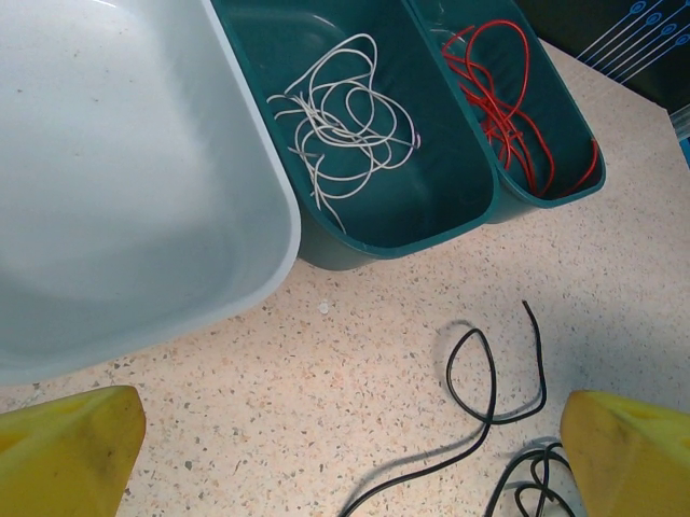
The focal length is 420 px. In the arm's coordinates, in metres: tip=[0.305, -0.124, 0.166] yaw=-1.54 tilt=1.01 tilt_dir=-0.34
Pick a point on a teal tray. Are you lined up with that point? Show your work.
Teal tray: pixel (413, 207)
Spot straight below the gripper: (205, 433)
Error right in the image ≈ 0.136 m
Error up in the image ≈ 0.171 m
Image right, in the arm's axes = (cos(yaw), sin(yaw)) = (cos(-1.54), sin(-1.54)) = (0.031, -1.000)
Image up, in the arm's axes = (-sin(yaw), cos(yaw)) = (1.000, 0.031)
Move = error right × image right + error up × image up = 0.136 × (0.031, -1.000) + 0.171 × (1.000, 0.031) = (0.175, -0.131) m
Goal = tip + move = (0.305, -0.124) + (0.175, -0.131) = (0.480, -0.255) m
Length of the move = √(0.175² + (-0.131)²) = 0.219 m
Lined up (within 0.02 m)? 0.219 ≥ 0.02, so no
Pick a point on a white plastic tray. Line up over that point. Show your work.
White plastic tray: pixel (149, 215)
Spot straight below the gripper: (205, 433)
Error right in the image ≈ -0.048 m
Error up in the image ≈ 0.115 m
Image right, in the arm's axes = (cos(yaw), sin(yaw)) = (cos(-1.54), sin(-1.54)) = (0.031, -1.000)
Image up, in the arm's axes = (-sin(yaw), cos(yaw)) = (1.000, 0.031)
Move = error right × image right + error up × image up = -0.048 × (0.031, -1.000) + 0.115 × (1.000, 0.031) = (0.114, 0.052) m
Goal = tip + move = (0.305, -0.124) + (0.114, 0.052) = (0.419, -0.072) m
Length of the move = √(0.114² + 0.052²) = 0.125 m
Lined up before moving (within 0.02 m)? 0.125 ≥ 0.02, so no
